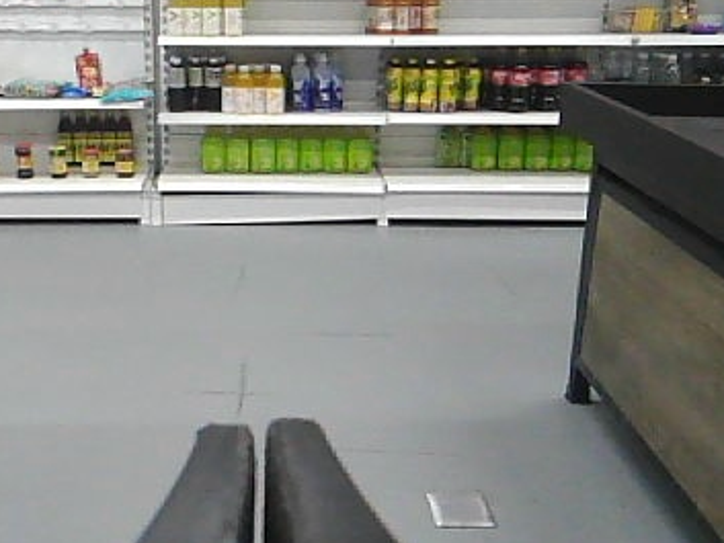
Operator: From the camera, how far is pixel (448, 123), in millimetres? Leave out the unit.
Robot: 4098
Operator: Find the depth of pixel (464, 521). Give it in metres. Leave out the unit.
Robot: 1.971
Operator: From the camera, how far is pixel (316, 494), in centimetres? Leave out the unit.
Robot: 9.9
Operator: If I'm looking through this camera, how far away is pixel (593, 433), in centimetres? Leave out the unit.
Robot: 234.3
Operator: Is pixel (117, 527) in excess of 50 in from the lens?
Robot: yes
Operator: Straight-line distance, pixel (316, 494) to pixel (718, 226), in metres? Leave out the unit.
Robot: 1.545
